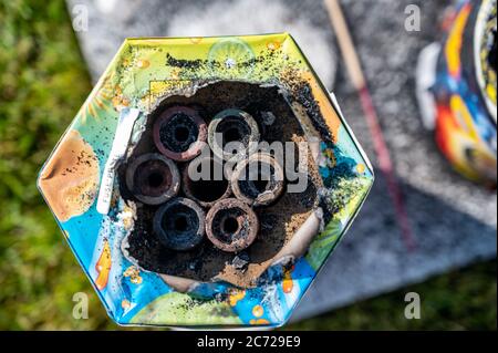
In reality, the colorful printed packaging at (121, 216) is 12.3 centimeters wide.
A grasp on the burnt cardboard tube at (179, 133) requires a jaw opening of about 2.2 centimeters.
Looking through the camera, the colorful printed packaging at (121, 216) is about 33.6 centimeters away.
